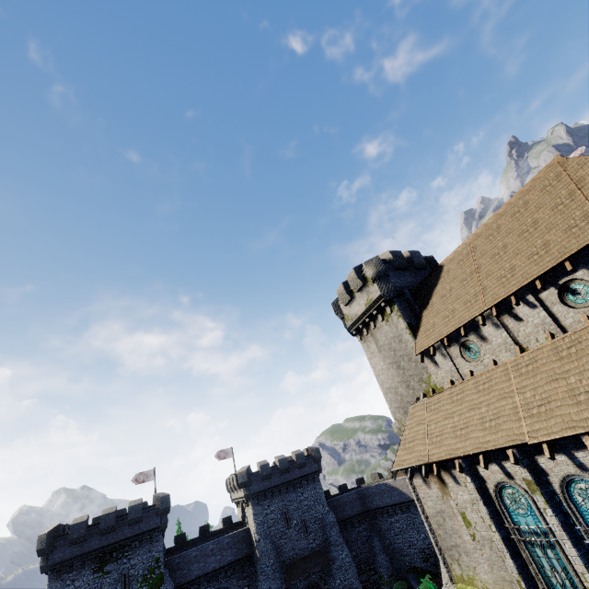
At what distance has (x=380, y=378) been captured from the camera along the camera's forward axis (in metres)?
24.7

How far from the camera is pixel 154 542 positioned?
31.5 meters

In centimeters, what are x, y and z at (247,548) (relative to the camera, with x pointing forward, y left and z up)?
(3588, 577, -3100)

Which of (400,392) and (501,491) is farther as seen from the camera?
(400,392)

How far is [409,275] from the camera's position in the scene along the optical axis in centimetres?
2455

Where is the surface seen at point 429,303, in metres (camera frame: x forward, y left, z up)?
(21.62, -9.90, -0.64)

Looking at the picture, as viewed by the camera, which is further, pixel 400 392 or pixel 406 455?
pixel 400 392

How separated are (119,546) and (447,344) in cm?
3773

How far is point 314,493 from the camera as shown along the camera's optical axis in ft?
129

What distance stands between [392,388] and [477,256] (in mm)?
11671

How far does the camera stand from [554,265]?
1310 cm

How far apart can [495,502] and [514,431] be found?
3.83 m

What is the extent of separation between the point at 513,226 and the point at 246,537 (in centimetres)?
4334

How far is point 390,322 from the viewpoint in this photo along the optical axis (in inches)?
917

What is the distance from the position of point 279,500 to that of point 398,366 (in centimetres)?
2723

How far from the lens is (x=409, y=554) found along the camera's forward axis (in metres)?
36.8

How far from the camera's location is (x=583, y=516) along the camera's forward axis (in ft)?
35.4

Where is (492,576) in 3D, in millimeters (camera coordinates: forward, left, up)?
(13875, -9344, -13290)

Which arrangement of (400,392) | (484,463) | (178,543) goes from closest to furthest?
(484,463) < (400,392) < (178,543)

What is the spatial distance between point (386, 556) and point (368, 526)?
11.3 feet

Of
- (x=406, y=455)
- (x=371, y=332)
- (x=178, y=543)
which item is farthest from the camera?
(x=178, y=543)

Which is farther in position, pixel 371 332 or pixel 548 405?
pixel 371 332

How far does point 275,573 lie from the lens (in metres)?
32.8
